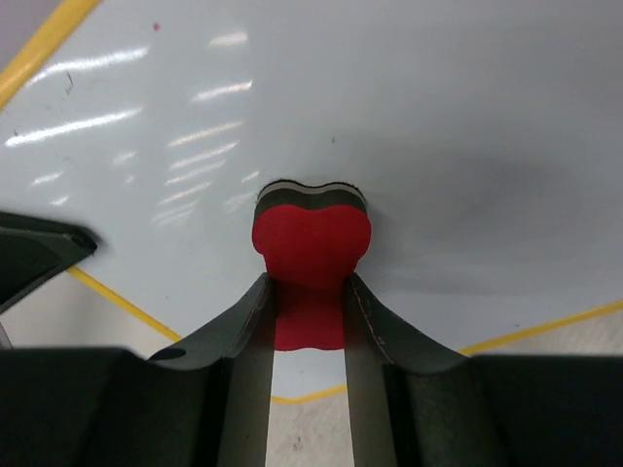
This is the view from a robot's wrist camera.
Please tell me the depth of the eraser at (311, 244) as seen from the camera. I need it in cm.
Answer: 12.7
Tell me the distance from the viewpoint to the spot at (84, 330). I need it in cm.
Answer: 40.2
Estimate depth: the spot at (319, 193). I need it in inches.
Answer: 5.2
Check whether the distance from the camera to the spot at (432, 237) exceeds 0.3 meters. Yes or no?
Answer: No.
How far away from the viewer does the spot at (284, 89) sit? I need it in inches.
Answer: 4.6
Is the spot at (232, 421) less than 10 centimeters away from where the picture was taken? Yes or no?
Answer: Yes.
